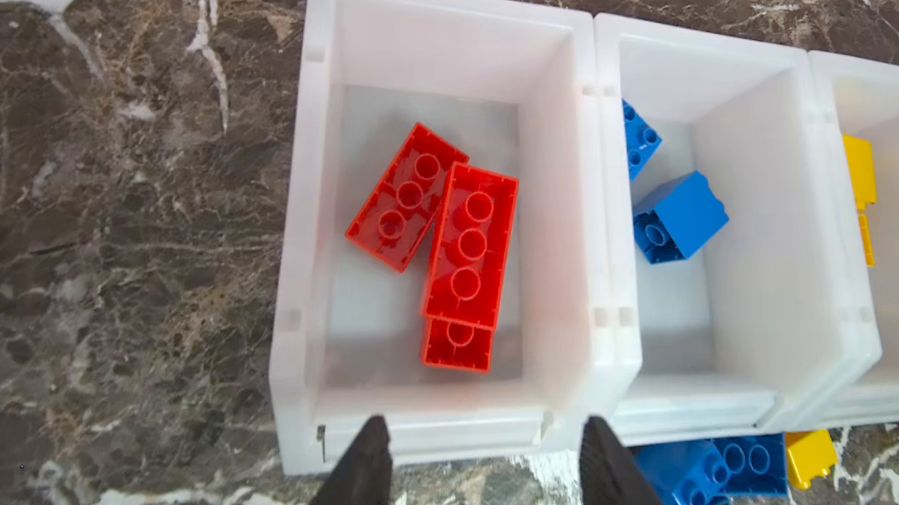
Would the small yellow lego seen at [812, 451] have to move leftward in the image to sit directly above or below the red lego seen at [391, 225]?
yes

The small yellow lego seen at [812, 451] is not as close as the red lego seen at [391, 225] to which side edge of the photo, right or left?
left

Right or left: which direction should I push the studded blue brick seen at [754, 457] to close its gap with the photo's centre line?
left

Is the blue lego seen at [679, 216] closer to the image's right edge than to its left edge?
yes

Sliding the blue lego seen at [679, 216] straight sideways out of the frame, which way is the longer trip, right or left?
left

